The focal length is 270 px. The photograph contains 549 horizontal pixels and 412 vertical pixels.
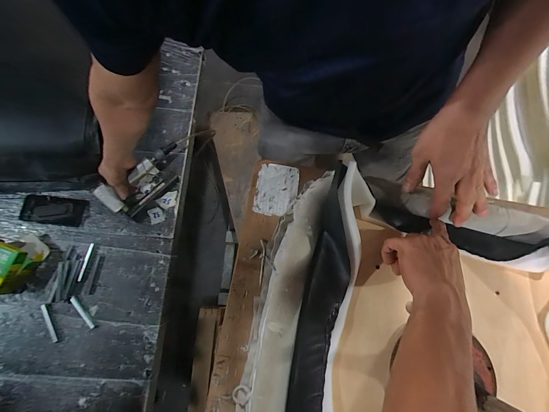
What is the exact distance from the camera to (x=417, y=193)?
426 mm

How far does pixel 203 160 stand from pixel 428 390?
4.963 feet

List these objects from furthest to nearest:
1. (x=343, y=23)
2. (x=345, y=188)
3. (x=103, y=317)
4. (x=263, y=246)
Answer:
(x=103, y=317) > (x=263, y=246) > (x=345, y=188) > (x=343, y=23)

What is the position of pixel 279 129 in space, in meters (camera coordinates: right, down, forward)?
(0.011, -0.170, 0.595)

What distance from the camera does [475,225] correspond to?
448 millimetres

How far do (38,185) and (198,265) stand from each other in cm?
80.7

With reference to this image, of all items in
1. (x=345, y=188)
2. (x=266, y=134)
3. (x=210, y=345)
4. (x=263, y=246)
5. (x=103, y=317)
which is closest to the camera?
(x=345, y=188)

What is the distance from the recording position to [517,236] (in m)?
0.436

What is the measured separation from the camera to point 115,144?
23.38 inches

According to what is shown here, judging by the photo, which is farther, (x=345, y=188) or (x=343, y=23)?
(x=345, y=188)

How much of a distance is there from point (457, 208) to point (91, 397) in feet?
2.920

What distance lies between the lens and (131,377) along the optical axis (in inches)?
25.93

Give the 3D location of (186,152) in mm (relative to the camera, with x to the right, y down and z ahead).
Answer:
(-271, -164, 818)

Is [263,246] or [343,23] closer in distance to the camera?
[343,23]

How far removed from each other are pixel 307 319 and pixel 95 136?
61.9cm

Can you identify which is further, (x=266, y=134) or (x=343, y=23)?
(x=266, y=134)

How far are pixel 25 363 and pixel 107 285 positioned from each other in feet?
0.799

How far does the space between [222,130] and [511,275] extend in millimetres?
1246

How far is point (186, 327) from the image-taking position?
4.539 feet

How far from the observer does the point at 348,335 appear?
1.279 feet

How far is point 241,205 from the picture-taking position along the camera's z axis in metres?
1.279

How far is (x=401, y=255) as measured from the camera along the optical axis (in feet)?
1.149

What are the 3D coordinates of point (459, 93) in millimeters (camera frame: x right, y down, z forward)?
(231, -141, 333)
